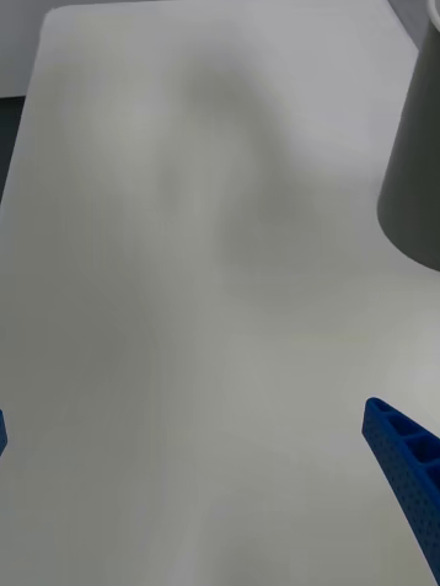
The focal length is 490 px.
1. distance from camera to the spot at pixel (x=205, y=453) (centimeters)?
40.5 centimeters
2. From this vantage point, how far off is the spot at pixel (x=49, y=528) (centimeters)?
36.4 centimeters
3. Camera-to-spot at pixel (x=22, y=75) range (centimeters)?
179.0 centimeters
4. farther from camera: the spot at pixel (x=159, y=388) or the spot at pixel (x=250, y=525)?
The spot at pixel (x=159, y=388)
